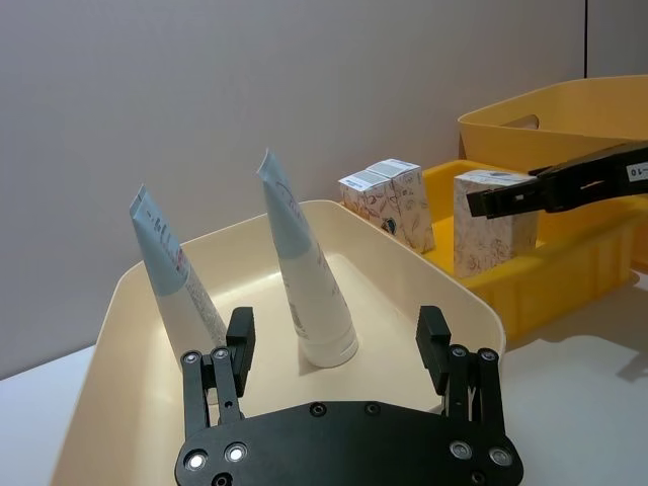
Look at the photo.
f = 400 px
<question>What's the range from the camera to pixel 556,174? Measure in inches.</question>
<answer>Looks like 9.3 in.</answer>
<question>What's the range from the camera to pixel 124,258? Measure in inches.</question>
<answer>Looks like 17.7 in.</answer>
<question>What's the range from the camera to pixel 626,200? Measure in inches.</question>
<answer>Looks like 12.3 in.</answer>
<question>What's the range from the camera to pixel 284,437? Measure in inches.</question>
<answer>Looks like 4.6 in.</answer>
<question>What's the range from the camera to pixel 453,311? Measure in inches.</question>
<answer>Looks like 10.4 in.</answer>
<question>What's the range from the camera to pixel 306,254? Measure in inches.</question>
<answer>Looks like 11.0 in.</answer>
